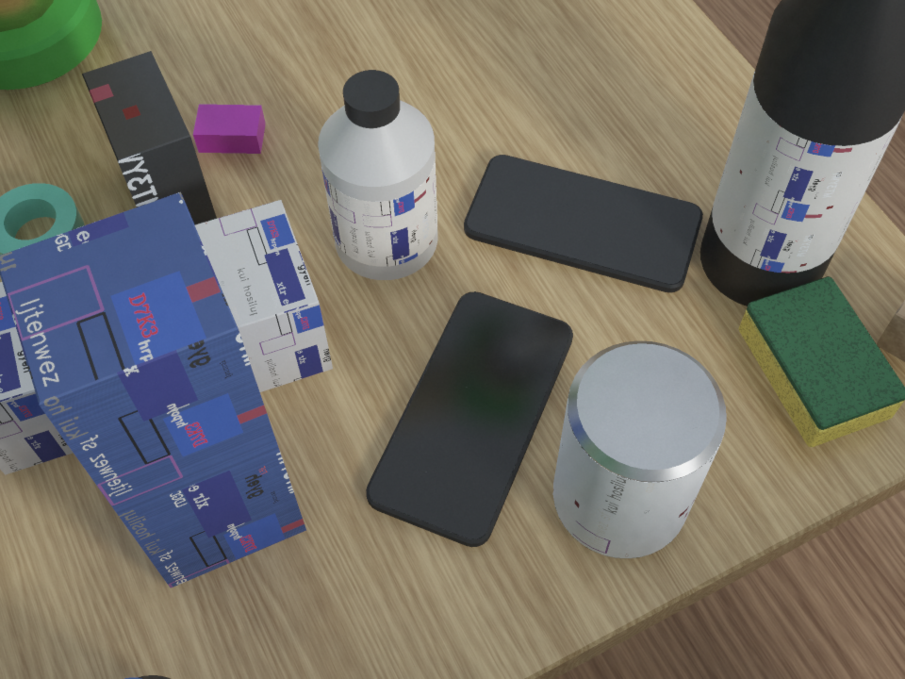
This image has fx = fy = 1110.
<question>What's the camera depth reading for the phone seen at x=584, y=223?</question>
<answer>around 69.6 cm</answer>
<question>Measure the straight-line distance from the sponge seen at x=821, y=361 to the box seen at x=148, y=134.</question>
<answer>around 40.1 cm</answer>
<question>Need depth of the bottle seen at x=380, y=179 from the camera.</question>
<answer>around 60.6 cm</answer>
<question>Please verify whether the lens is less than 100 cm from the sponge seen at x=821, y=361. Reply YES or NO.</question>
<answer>YES</answer>
